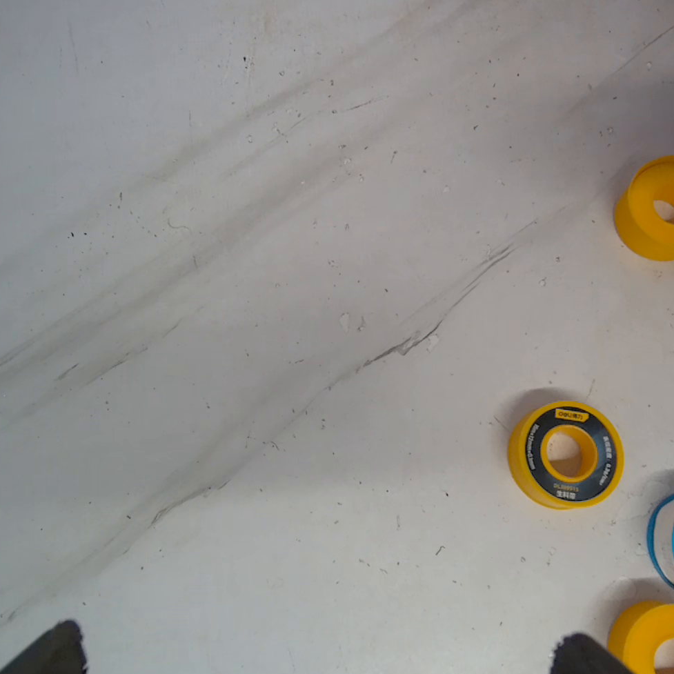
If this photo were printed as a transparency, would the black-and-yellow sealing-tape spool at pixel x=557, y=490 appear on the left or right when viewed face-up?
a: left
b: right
b
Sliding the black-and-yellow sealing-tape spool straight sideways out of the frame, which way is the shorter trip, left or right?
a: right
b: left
a
